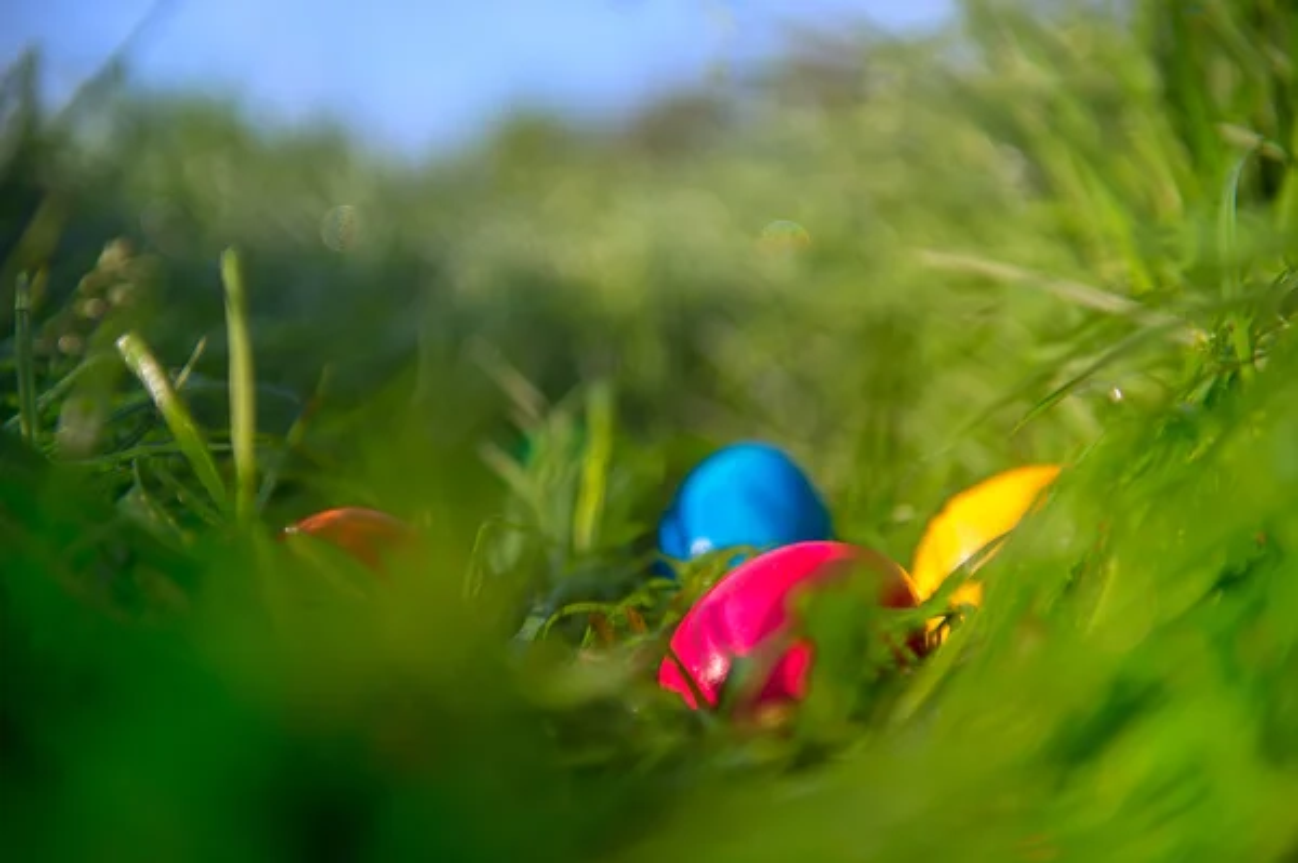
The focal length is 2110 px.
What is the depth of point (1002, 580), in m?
0.402
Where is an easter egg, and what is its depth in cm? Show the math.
Pixel: (766, 617)
Edges: (658, 678), (883, 556)
Apparent size = sqrt((883 - 658)^2 + (678 - 556)^2) = 256 px
Physical size ≈ 5.6 cm
Distance = focal length * physical size / apparent size = 2110 * 5.6 / 256 = 46.2 cm
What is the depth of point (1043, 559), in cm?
39.7
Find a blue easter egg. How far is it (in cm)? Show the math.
Pixel: (743, 505)
Edges: (660, 522), (816, 492)
Apparent size = sqrt((816 - 660)^2 + (522 - 492)^2) = 159 px
Physical size ≈ 4.7 cm
Distance = focal length * physical size / apparent size = 2110 * 4.7 / 159 = 62.4 cm
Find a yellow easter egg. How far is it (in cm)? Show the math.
Pixel: (976, 526)
Edges: (916, 591), (1037, 466)
Apparent size = sqrt((1037 - 916)^2 + (591 - 466)^2) = 174 px
Physical size ≈ 4.5 cm
Distance = focal length * physical size / apparent size = 2110 * 4.5 / 174 = 54.6 cm
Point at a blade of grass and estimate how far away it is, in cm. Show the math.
Pixel: (1061, 290)
Edges: (922, 249), (1193, 329)
Apparent size = sqrt((1193 - 922)^2 + (329 - 249)^2) = 283 px
Physical size ≈ 7.3 cm
Distance = focal length * physical size / apparent size = 2110 * 7.3 / 283 = 54.4 cm
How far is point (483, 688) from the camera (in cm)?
34.6
